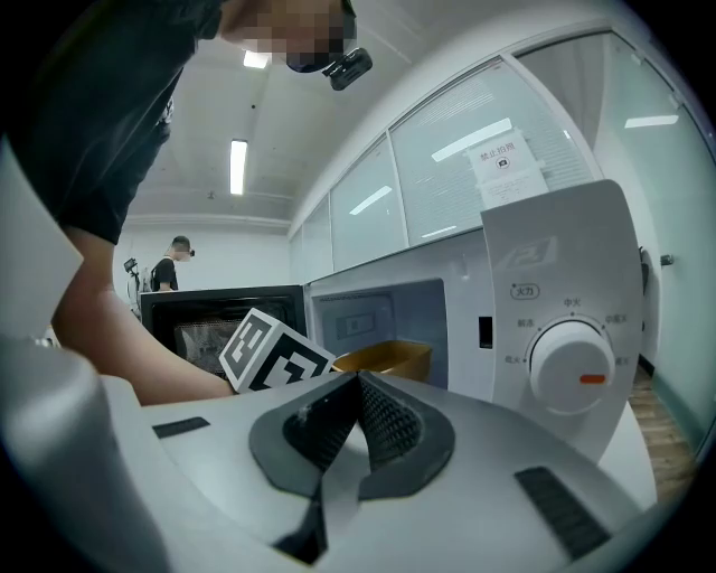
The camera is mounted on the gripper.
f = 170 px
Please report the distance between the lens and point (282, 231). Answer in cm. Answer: 364.3 cm
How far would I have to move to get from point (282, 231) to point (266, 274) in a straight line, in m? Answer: 1.092 m
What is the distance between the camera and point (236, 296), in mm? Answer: 271 mm
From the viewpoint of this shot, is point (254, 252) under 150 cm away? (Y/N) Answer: N
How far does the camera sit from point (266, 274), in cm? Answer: 336.8 cm
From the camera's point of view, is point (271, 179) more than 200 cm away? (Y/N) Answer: Y
